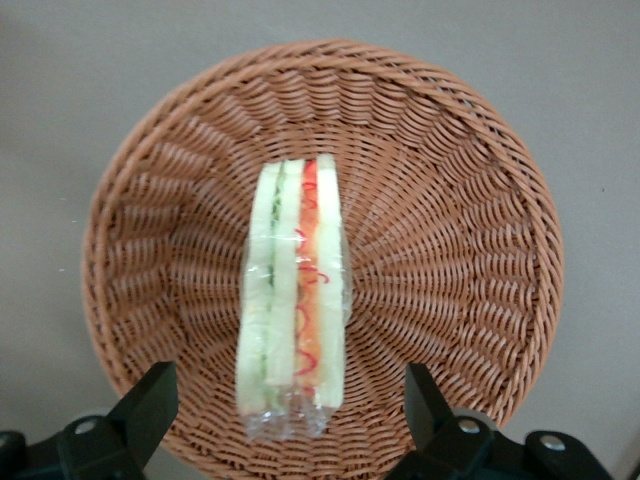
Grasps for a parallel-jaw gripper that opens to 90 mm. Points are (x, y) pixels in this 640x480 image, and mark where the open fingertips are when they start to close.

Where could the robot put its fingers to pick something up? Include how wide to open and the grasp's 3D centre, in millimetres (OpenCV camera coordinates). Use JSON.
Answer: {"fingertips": [[220, 285], [366, 270]], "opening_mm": 75, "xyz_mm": [-15, 17, 198]}

